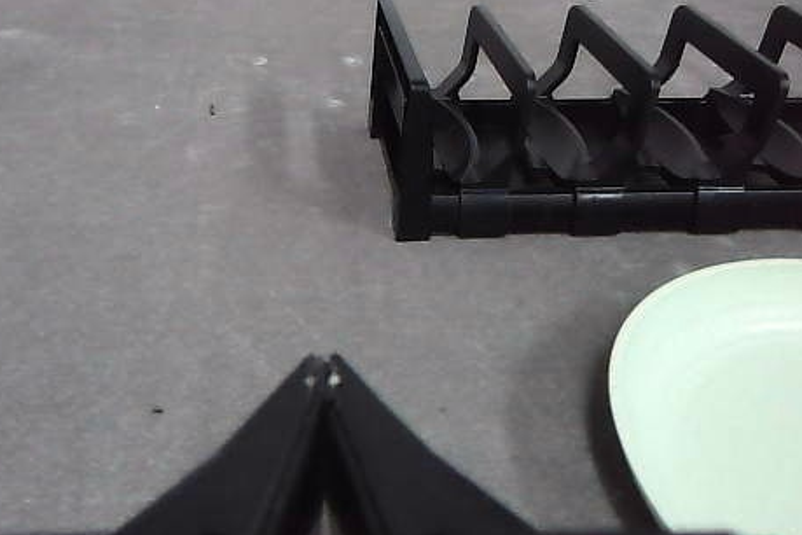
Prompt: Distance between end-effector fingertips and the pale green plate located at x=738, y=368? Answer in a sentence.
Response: The gap between the jaw tips and the pale green plate is about 225 mm.

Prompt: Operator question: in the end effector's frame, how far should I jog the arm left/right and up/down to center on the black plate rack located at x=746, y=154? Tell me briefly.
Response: Move 196 mm right and 28 mm down.

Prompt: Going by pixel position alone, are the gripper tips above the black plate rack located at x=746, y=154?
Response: No.

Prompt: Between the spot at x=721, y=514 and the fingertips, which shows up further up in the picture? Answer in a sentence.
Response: In the picture, the fingertips appear further up.

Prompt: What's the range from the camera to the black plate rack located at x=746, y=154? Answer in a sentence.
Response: The distance from the camera to the black plate rack located at x=746, y=154 is 369 mm.

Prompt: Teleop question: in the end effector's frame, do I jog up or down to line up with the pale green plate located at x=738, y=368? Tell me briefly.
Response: You'd move down.

